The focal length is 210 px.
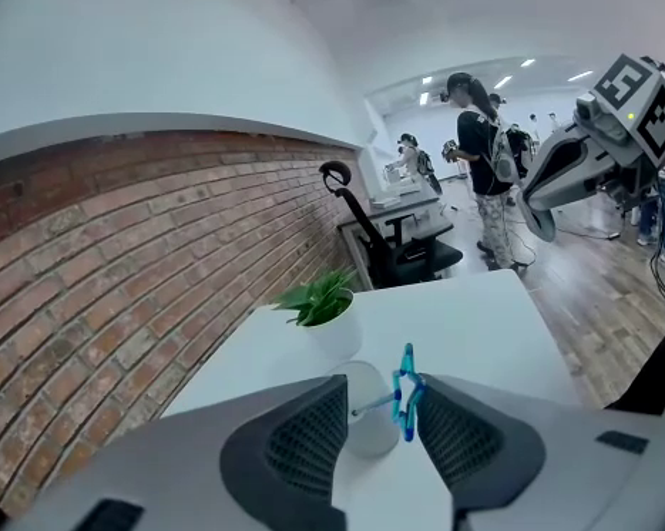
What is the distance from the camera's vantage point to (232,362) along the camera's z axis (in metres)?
0.54

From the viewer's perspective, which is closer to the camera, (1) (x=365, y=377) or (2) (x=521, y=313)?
(1) (x=365, y=377)

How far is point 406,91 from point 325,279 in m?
5.44

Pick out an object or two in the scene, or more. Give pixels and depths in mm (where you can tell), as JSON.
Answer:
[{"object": "blue star", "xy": [406, 395]}, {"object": "cup", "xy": [369, 422], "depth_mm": 175}]

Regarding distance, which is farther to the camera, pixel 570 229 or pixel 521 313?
pixel 570 229

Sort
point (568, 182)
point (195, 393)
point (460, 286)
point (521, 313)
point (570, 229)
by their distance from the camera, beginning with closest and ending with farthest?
point (568, 182), point (521, 313), point (460, 286), point (195, 393), point (570, 229)

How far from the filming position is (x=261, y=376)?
17.41 inches

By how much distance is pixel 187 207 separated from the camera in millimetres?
676

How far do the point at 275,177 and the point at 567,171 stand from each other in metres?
1.22

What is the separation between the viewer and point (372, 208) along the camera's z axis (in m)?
1.77

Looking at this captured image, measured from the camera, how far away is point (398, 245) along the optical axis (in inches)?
67.25

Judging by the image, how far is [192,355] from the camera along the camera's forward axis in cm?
58.4

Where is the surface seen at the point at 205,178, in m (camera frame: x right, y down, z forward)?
(-0.486, -0.321, 0.756)

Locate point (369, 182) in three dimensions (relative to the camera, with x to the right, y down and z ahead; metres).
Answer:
(0.500, -1.186, 2.928)

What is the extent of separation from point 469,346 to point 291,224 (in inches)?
42.43

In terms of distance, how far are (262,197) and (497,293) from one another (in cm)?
103.1

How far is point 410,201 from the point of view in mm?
1550

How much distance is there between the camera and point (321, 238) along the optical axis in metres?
1.46
